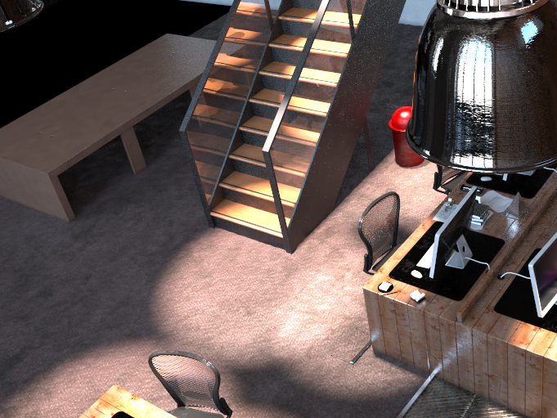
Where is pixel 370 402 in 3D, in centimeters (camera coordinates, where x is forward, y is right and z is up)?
(592, 75, -159)

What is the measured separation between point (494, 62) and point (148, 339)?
602 centimetres

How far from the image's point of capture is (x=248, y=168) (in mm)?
8261

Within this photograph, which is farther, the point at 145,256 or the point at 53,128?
the point at 53,128

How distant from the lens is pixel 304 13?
8.35 meters

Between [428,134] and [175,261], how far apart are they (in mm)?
6523

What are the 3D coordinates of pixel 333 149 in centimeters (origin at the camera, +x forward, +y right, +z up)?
(791, 60, 65)

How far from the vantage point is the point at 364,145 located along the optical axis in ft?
30.3

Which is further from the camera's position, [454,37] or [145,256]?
[145,256]

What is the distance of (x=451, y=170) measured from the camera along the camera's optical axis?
293 inches

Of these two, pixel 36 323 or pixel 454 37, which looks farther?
pixel 36 323

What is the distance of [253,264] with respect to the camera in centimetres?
768

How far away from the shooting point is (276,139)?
280 inches

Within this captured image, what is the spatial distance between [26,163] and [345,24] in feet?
13.7

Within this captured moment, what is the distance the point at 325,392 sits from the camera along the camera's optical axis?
610cm

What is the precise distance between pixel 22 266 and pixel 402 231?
431cm

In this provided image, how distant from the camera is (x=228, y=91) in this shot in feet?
26.5

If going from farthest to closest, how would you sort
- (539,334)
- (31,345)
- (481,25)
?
(31,345)
(539,334)
(481,25)

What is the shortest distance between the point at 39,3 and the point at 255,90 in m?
5.24

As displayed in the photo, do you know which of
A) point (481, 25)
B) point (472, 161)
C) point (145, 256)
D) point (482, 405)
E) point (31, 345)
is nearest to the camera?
point (481, 25)

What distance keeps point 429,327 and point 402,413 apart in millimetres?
731

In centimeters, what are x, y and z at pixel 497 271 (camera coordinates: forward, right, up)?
(577, 178, -51)

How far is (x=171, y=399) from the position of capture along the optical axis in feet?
21.0
